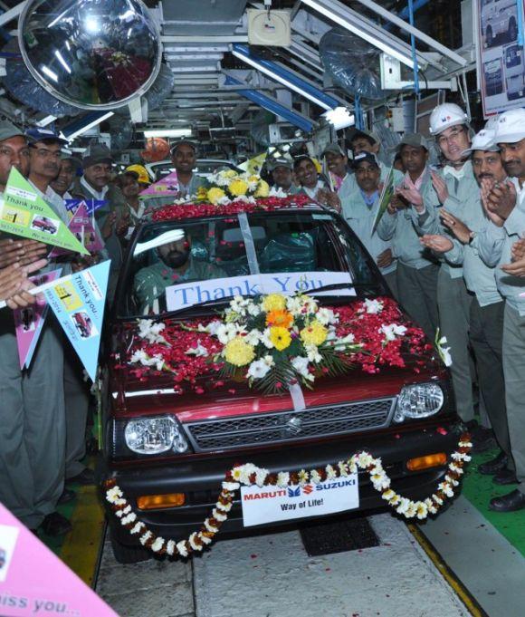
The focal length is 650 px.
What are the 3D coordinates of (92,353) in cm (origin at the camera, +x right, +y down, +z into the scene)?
(-71, 19, 272)

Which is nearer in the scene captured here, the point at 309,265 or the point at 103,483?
the point at 103,483

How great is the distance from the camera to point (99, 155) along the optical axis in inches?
263

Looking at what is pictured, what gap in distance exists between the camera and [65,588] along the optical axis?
155 centimetres

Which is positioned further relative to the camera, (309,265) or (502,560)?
(309,265)

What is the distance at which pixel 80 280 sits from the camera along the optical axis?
8.66ft

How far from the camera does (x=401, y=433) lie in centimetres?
316

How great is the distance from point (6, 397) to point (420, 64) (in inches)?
229

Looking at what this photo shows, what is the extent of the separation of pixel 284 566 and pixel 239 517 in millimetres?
542

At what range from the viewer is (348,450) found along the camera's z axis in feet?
10.0

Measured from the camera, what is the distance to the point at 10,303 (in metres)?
2.74

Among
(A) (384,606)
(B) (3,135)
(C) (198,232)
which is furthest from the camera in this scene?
(C) (198,232)

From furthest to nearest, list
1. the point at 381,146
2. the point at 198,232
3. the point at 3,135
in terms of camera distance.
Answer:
1. the point at 381,146
2. the point at 198,232
3. the point at 3,135

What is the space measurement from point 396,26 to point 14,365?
755 centimetres

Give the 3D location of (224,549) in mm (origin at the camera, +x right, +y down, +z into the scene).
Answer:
(-209, 1338, 3621)

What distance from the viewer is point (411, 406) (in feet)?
10.6

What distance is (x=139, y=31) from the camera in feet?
18.1

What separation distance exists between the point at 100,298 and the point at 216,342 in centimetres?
97

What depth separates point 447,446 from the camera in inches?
126

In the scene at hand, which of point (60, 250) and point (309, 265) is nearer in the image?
point (60, 250)

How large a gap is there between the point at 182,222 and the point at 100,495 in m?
1.94

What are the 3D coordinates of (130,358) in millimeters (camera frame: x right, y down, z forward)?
(-703, 266, 3479)

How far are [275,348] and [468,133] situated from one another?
2.79m
